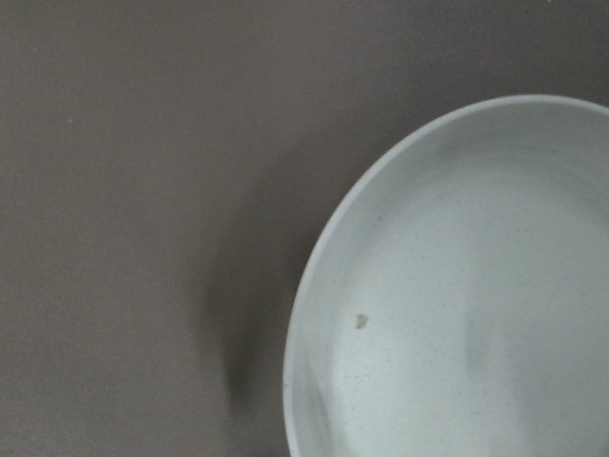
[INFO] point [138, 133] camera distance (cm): 16.5
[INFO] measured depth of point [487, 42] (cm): 19.0
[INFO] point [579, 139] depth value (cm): 17.8
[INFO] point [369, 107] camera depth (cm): 18.1
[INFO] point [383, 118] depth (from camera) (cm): 18.2
